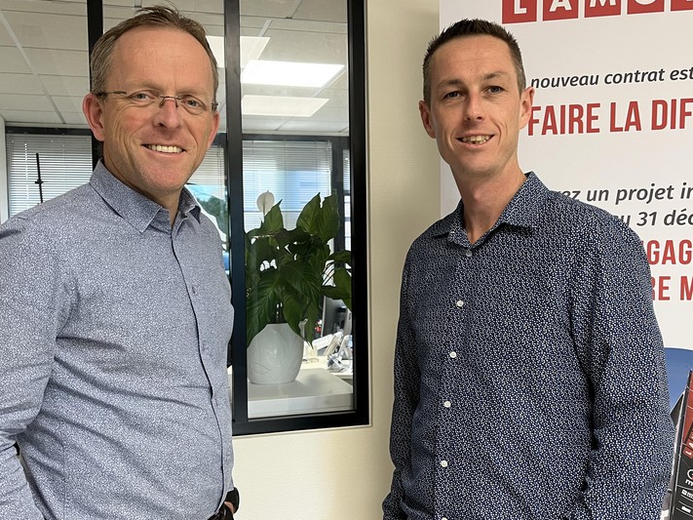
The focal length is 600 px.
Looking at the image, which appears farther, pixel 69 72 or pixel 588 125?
pixel 69 72

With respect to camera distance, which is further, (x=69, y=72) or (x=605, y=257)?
(x=69, y=72)

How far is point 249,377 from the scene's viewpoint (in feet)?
7.39

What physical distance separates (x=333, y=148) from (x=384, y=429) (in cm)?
107

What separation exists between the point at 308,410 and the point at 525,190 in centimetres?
130

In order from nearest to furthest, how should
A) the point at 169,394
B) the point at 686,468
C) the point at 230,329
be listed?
1. the point at 169,394
2. the point at 230,329
3. the point at 686,468

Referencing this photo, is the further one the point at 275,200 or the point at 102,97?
the point at 275,200

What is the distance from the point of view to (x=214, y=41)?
2.25 meters

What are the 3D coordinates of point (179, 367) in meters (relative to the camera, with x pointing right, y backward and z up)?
(-0.33, -1.18, -0.21)

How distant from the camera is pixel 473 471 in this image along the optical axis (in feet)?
4.20

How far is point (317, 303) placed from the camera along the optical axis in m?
2.30

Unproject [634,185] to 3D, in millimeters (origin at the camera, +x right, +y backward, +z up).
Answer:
(822, -1756, 212)

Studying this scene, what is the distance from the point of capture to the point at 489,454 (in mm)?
1273

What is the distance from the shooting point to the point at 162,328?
3.81ft

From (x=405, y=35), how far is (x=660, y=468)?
1.64 metres

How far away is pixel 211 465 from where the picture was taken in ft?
3.99

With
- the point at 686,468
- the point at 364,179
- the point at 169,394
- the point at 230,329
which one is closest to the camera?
the point at 169,394

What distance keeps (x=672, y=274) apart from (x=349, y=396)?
1.19 m

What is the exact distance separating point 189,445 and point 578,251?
34.4 inches

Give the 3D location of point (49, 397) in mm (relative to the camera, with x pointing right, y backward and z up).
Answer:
(-541, -1075, -250)

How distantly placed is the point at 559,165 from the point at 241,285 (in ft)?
3.79

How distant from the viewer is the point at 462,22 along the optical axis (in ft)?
4.68

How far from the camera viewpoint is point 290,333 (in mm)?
2301
